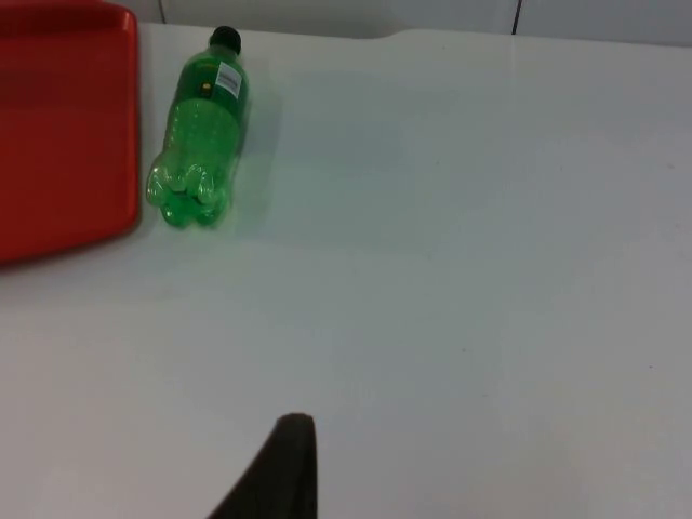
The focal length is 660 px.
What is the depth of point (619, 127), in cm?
59.9
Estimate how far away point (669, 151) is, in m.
0.577
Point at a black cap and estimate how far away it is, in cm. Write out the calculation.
Pixel: (225, 39)
Endpoints: (213, 33), (240, 42)
Size in the image = √((240 − 213)² + (42 − 33)²) = 28 px
Actual size ≈ 2.7 cm
Depth = focal length × actual size / size in the image = 660 × 2.7 / 28 = 63.6 cm
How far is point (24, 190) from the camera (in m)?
0.554
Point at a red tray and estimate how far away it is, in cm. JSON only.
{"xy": [54, 141], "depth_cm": 59.5}
